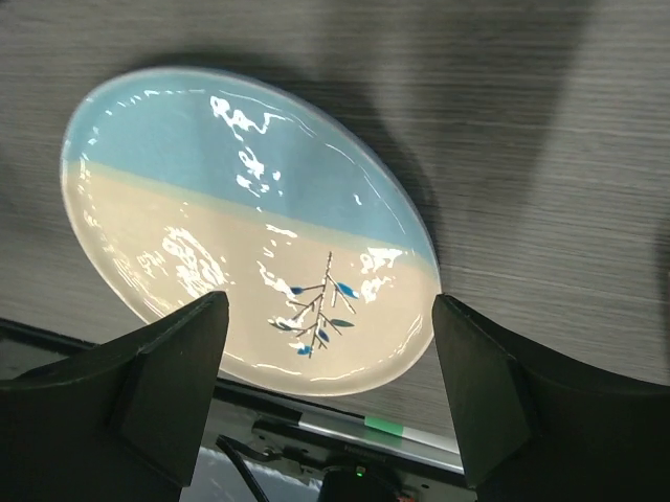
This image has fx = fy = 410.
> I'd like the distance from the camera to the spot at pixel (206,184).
0.195 meters
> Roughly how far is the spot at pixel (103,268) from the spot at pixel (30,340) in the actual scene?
0.237 meters
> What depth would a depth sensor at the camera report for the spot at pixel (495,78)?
0.137 meters
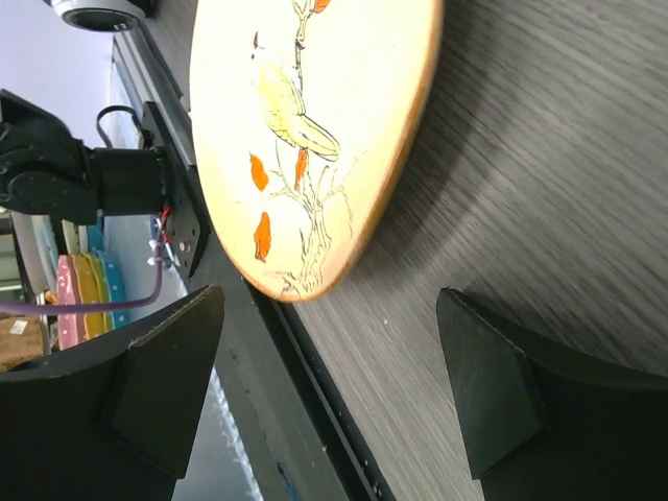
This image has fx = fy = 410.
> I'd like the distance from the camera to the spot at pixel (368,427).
0.195 meters
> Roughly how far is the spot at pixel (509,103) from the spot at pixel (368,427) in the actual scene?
0.152 meters
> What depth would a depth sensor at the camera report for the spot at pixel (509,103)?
0.125 meters
